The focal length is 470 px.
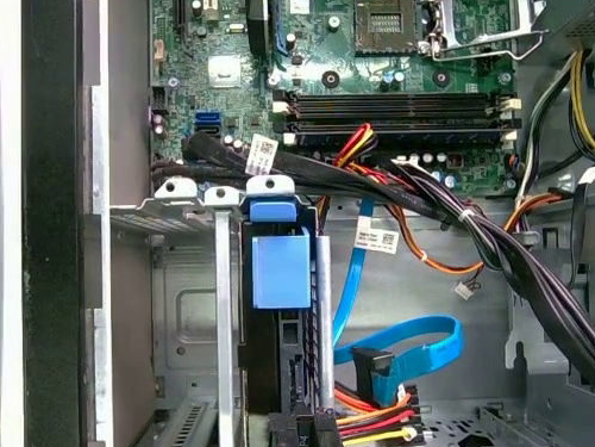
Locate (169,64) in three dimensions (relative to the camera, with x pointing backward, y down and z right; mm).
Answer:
(-316, -105, -86)

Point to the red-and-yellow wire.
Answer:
[380, 415]

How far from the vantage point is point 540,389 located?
30.4 centimetres

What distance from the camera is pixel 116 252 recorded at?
0.780 feet

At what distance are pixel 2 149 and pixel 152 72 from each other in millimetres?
119

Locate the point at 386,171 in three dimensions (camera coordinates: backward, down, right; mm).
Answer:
(-275, -30, 50)

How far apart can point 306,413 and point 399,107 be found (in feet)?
0.74

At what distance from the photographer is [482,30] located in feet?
1.08

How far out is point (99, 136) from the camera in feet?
0.53

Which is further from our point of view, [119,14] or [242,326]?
[119,14]

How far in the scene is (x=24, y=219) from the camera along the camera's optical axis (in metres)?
0.15

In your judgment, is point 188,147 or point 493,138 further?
point 493,138

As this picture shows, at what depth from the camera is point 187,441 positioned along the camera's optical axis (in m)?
0.23

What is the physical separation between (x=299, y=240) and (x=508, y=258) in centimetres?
13.2

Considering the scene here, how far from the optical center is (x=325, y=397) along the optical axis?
176mm

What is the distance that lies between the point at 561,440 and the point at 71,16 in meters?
0.33

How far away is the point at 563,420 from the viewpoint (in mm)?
279
